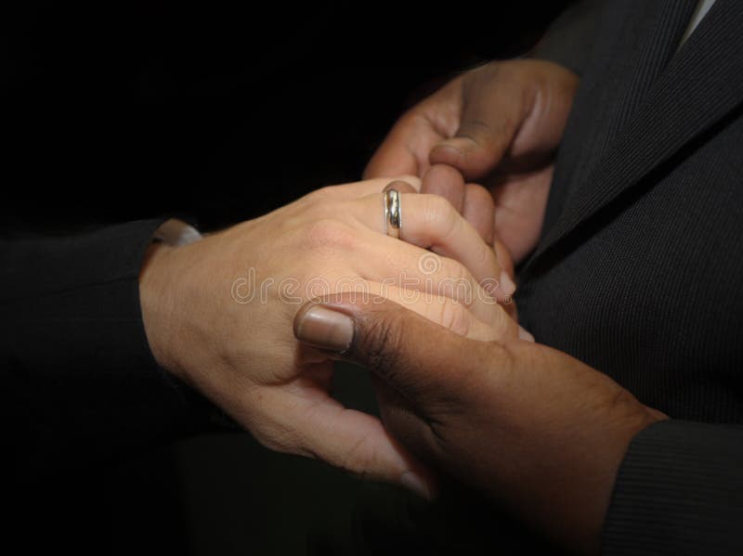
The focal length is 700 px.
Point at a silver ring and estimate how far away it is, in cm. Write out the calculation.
Position in the image: (392, 213)
Endpoints: (391, 189), (396, 239)
Apparent size = sqrt((396 - 391)^2 + (239 - 189)^2) = 50 px
Real size: about 2.0 cm
Depth = focal length * real size / apparent size = 700 * 2.0 / 50 = 28.0 cm
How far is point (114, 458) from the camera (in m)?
0.31
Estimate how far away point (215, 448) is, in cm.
29.6
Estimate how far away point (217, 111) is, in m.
0.31
